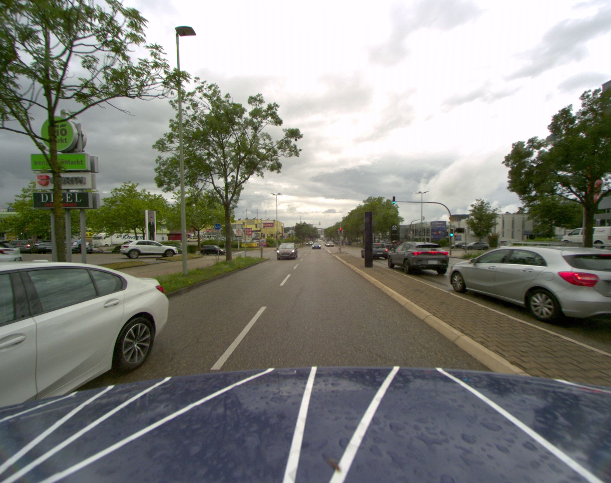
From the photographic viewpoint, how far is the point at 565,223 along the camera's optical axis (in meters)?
49.3

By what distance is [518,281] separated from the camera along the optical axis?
16.1 feet

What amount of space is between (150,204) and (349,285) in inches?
1406

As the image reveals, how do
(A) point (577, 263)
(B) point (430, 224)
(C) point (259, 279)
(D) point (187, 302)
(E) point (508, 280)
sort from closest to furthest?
(A) point (577, 263) → (E) point (508, 280) → (D) point (187, 302) → (C) point (259, 279) → (B) point (430, 224)

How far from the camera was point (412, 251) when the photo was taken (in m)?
11.0

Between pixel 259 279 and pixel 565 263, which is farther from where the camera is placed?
pixel 259 279

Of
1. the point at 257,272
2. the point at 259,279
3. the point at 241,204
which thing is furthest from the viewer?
the point at 241,204

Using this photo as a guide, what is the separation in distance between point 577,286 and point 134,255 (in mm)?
24904

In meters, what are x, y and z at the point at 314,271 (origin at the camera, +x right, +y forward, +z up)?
(0.54, 13.94, -1.73)

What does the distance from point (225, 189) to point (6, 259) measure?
974cm

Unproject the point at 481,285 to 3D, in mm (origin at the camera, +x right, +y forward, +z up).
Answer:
(4454, 5952, -1105)

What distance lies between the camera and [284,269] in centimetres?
1506

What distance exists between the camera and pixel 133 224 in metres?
32.9

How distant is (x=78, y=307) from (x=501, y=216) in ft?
219

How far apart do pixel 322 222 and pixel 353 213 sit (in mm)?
19380

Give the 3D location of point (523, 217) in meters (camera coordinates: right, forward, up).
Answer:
(53.35, 57.40, 5.75)

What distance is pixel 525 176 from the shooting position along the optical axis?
14327mm

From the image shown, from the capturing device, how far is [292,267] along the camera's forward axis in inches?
644

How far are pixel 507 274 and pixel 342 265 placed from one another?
453 inches

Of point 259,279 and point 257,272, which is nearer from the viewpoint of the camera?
point 259,279

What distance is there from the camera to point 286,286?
929 centimetres

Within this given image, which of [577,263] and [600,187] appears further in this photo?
[600,187]

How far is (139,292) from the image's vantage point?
141 inches
